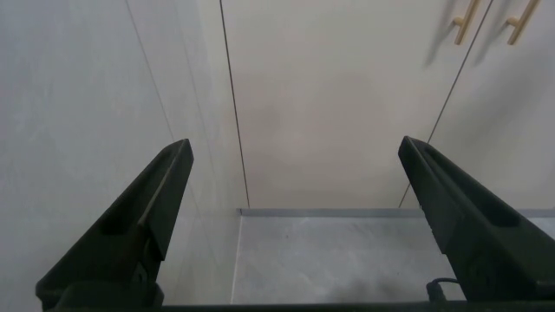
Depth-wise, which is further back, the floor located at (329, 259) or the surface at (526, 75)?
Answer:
floor located at (329, 259)
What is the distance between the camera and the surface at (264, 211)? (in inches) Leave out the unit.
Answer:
33.6
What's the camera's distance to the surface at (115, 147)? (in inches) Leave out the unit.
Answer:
8.1
